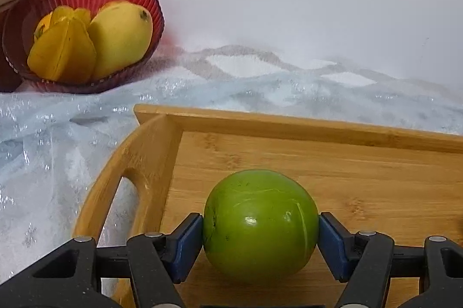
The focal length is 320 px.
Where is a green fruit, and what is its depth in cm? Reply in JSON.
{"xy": [260, 225], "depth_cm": 12.2}
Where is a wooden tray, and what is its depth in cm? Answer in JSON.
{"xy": [372, 167], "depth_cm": 25.9}
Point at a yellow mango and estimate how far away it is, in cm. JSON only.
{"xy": [122, 38], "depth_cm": 31.3}
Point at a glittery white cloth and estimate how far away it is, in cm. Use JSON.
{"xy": [27, 146], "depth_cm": 22.7}
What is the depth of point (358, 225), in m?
0.207
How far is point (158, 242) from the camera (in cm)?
10.1
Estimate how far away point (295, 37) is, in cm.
53.1
